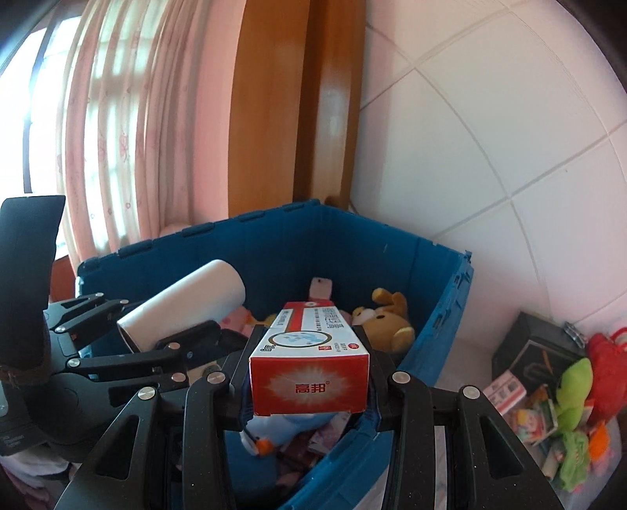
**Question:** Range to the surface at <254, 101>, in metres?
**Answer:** 0.58 m

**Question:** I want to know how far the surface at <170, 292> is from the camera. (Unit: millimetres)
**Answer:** 146 mm

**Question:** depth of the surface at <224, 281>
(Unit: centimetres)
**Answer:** 17 cm

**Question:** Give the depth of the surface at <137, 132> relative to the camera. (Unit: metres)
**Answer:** 0.76 m

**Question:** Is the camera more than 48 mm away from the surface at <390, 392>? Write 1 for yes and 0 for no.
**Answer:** 1

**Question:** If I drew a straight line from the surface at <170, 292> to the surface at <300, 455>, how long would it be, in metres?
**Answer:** 0.22 m

